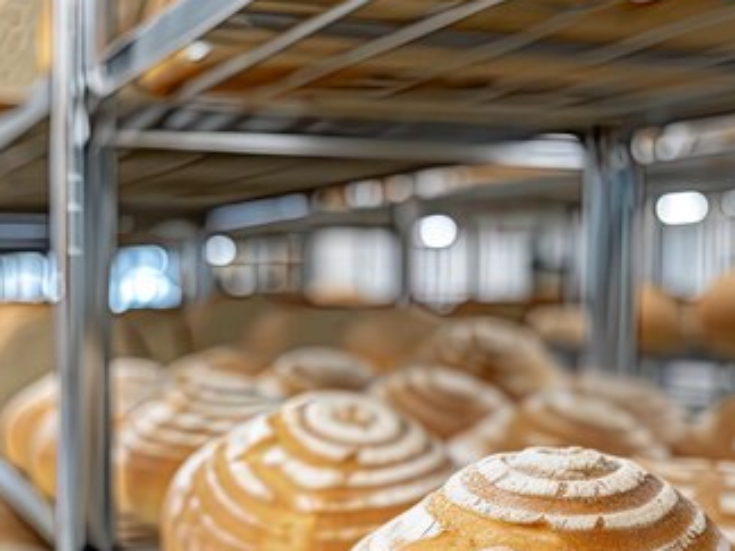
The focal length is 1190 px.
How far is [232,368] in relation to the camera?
4.68 ft

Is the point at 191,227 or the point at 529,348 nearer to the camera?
the point at 529,348

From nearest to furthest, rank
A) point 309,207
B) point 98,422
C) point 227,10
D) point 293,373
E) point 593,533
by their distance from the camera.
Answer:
point 593,533, point 227,10, point 98,422, point 293,373, point 309,207

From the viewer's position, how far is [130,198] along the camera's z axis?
2592 mm

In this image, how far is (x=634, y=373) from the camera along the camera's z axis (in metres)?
1.65

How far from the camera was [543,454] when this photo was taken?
0.62 meters

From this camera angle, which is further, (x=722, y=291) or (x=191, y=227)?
(x=191, y=227)

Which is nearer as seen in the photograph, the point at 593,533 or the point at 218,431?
the point at 593,533

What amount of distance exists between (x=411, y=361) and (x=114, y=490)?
22.3 inches

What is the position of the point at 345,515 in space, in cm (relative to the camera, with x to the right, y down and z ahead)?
(-1, 17, 82)

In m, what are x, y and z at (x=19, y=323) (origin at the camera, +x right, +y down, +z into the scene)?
(-0.56, 0.08, 1.86)

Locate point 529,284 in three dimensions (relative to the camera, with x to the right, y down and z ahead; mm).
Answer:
(574, 35, 4351)

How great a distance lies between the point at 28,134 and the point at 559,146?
0.72 meters

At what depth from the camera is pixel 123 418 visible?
4.04 feet

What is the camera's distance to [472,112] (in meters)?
1.38

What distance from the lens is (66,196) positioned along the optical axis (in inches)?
43.4

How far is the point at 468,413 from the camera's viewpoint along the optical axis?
3.96 feet

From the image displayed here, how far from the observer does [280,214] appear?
3.07m

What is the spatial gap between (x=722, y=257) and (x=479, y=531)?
12.6 ft

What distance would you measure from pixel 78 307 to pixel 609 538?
672mm

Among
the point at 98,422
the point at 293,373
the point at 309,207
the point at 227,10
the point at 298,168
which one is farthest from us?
the point at 309,207

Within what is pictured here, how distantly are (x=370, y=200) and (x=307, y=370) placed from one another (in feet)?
6.43

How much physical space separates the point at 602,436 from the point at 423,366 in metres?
0.44
